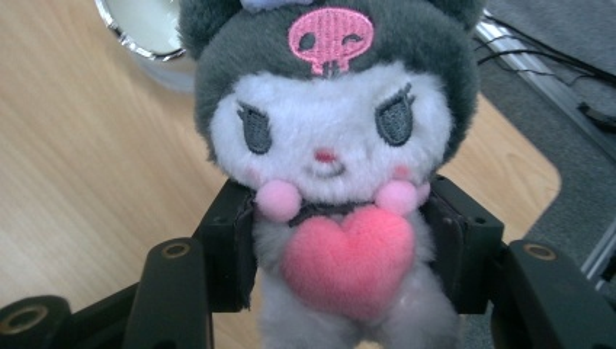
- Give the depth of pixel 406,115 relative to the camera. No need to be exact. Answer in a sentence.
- In this image, the depth of pixel 406,115 is roughly 7 cm.
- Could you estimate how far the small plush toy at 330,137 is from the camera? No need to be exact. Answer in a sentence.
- Looking through the camera, the small plush toy at 330,137 is about 7 cm away.
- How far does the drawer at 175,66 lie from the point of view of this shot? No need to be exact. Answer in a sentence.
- I can't tell, because I don't see any drawer.
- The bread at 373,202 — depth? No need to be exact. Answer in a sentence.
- The camera can't see the bread from here.
